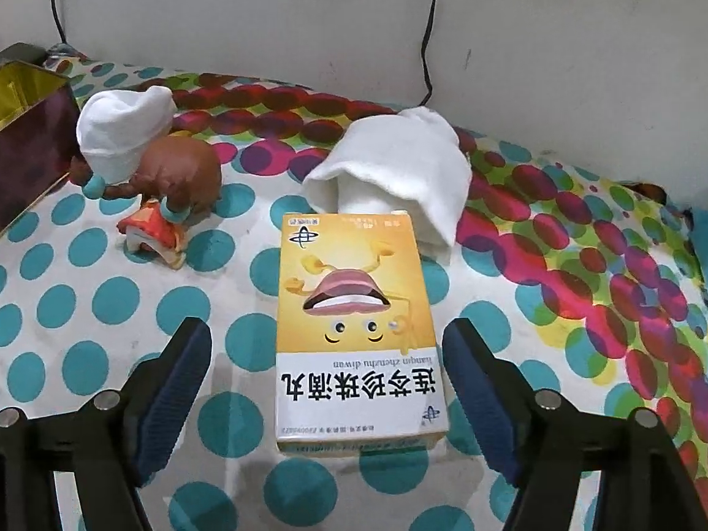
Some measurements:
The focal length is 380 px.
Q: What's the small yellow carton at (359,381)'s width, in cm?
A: Maybe 4.9 centimeters.
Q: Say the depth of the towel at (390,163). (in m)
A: The towel at (390,163) sits about 0.152 meters away.
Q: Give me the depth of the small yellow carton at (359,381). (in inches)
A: It's 4.0 inches away.
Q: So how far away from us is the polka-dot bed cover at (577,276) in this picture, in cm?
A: The depth is 16.1 centimeters.
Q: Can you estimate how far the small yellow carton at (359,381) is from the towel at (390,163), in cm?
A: ~8.8 centimeters
